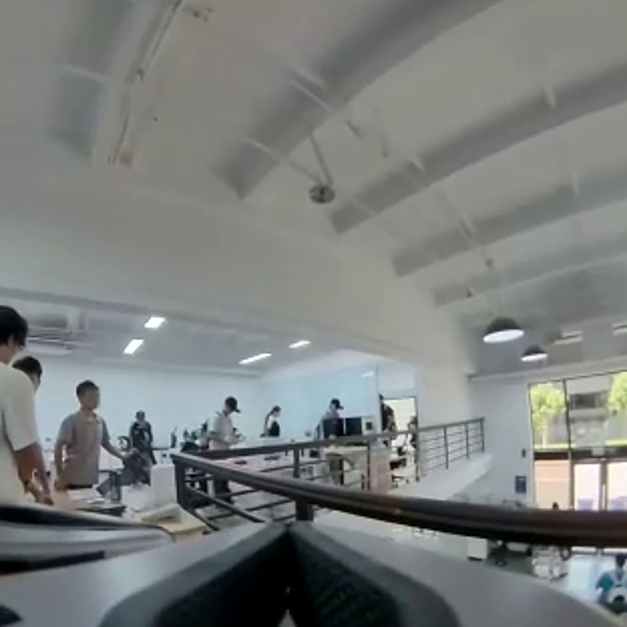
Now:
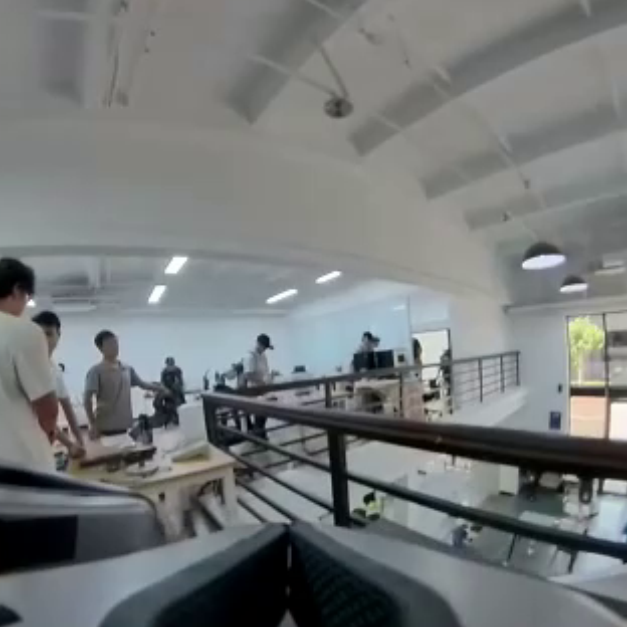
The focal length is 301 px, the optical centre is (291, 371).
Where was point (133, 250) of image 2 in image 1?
[118, 306]
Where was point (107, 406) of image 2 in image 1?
[77, 459]
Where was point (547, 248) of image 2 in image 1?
[507, 323]
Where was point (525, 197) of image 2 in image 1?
[488, 275]
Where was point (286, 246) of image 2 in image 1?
[264, 315]
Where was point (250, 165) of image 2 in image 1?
[236, 238]
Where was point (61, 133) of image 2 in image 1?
[64, 184]
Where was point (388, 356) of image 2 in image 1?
[357, 423]
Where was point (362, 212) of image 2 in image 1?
[337, 286]
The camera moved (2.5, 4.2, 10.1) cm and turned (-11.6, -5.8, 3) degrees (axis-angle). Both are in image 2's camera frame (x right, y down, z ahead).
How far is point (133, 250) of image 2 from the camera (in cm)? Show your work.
Same point in image 1: (118, 306)
Lens distortion: too large to triangulate
Depth ≈ 197.4 cm
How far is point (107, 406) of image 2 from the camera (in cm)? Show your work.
Same point in image 1: (77, 459)
Lens distortion: too large to triangulate
Depth ≈ 217.8 cm
